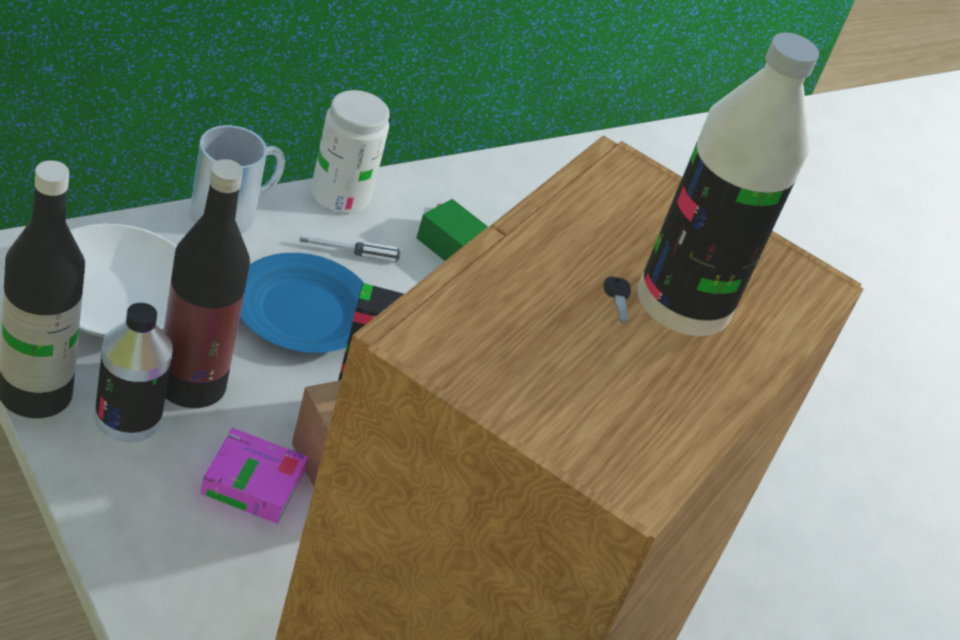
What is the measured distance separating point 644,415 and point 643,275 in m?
0.123

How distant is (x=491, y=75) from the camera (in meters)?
2.652

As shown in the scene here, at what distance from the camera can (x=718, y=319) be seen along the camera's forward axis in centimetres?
113.5

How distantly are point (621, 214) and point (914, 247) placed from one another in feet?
3.863

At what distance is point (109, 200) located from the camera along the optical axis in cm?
243.1

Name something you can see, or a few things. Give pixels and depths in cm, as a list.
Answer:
- bottle (133,376): 164.4 cm
- mug (251,162): 197.8 cm

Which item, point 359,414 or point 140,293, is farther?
point 140,293

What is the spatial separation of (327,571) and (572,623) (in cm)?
21.2

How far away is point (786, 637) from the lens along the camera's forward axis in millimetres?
1729

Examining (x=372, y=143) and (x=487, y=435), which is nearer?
(x=487, y=435)

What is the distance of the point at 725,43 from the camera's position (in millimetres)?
2896

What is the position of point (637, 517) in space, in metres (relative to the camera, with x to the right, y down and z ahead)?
(0.096, 0.120, 1.006)

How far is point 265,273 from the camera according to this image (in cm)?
192.4

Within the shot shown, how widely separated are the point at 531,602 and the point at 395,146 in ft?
5.406

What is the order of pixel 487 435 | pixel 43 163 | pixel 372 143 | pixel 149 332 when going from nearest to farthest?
pixel 487 435, pixel 43 163, pixel 149 332, pixel 372 143

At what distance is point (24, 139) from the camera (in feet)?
7.453

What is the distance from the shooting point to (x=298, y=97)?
2.474m

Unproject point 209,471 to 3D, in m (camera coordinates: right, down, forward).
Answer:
(-0.274, 0.154, 1.672)
